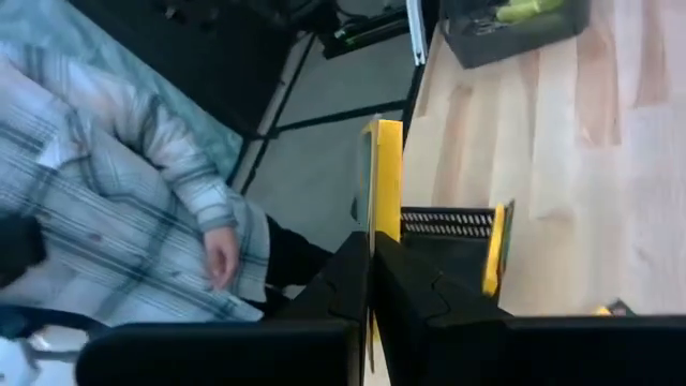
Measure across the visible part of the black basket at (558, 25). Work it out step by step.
True span ≈ 17.7 cm
Opposite edges: (444, 34), (576, 34)
Span in the image = 576 - 444 = 132 px
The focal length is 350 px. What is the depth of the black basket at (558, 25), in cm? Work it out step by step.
Distance = focal length × true span / span in the image = 350 × 17.7 / 132 = 46.9 cm
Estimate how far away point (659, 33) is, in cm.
41.3
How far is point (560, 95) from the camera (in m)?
0.449
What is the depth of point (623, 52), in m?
0.427
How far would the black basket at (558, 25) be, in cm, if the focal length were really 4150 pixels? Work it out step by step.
Distance = focal length × true span / span in the image = 4150 × 17.7 / 132 = 556.5 cm
